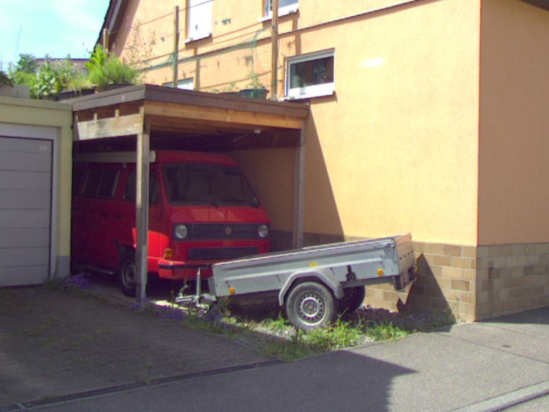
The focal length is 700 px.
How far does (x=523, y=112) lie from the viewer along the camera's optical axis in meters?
8.43

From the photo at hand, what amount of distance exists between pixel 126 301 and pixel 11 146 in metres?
2.63

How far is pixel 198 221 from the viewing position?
905 cm

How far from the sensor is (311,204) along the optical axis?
9.87 m

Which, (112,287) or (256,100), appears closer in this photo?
(256,100)

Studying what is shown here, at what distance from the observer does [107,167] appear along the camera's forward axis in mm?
10380

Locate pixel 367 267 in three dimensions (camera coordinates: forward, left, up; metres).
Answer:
(7.39, -0.96, -0.61)

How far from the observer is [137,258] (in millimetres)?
8231

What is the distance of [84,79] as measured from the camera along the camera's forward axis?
10045 mm

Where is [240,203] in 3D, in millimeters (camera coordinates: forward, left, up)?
(9558, 473, 33)

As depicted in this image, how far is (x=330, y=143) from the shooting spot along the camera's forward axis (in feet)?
31.5

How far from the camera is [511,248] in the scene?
27.0 ft

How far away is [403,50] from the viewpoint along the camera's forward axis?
8620 mm

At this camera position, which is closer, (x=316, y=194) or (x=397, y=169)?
(x=397, y=169)

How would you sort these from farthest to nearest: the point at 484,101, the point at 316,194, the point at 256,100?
the point at 316,194, the point at 256,100, the point at 484,101

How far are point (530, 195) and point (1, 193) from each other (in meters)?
6.68

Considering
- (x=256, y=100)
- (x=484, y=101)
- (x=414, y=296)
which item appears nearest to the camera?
(x=484, y=101)

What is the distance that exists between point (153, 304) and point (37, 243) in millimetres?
1906

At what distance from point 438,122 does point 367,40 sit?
1531 mm

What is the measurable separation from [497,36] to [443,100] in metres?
0.89

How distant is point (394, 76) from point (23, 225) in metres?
5.19

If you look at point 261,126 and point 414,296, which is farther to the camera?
point 261,126

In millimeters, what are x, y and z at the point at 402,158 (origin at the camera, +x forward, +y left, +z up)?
(8676, -1553, 556)
